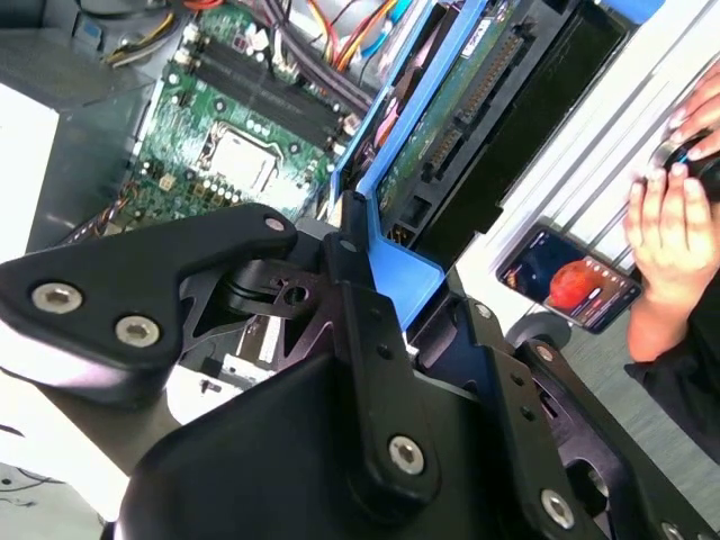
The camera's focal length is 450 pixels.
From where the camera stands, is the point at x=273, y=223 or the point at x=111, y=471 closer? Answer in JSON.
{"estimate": "point at x=111, y=471"}
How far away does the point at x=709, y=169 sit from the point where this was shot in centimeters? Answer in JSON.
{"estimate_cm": 39.4}
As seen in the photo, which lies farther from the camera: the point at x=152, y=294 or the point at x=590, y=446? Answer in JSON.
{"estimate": "point at x=590, y=446"}
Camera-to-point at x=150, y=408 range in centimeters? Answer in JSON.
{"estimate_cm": 6.9}
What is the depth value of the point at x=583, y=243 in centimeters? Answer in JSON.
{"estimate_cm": 48.5}
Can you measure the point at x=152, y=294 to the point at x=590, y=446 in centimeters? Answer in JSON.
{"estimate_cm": 9.6}
